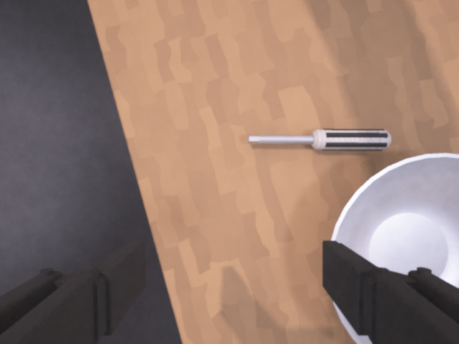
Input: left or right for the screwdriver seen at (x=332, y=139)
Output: right
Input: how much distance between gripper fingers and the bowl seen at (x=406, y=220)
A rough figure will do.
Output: 21 cm
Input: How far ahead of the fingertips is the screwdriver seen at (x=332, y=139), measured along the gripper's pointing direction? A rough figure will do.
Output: 12 cm
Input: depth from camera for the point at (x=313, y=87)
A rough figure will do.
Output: 28 cm
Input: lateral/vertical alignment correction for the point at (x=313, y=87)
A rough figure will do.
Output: right 8 cm and up 13 cm
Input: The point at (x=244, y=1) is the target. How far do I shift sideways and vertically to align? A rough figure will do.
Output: right 1 cm and up 21 cm
